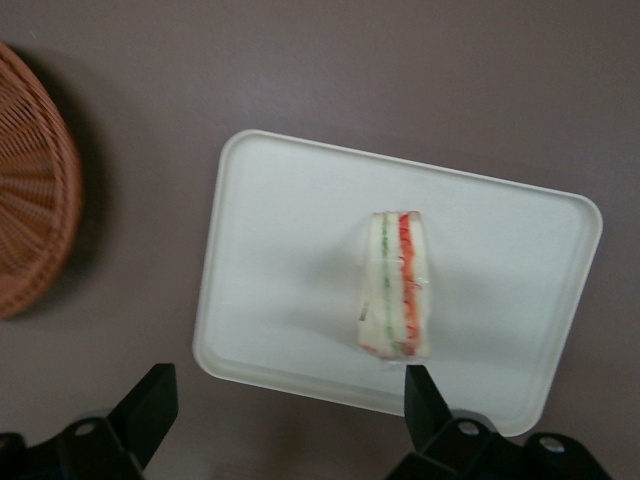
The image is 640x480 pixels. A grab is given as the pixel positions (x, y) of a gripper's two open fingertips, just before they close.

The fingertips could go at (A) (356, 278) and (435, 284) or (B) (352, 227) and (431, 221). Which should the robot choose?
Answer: A

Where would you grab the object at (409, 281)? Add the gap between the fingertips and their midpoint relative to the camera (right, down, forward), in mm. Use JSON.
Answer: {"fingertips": [[359, 297], [428, 305]], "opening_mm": 63, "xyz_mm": [66, 51, 355]}

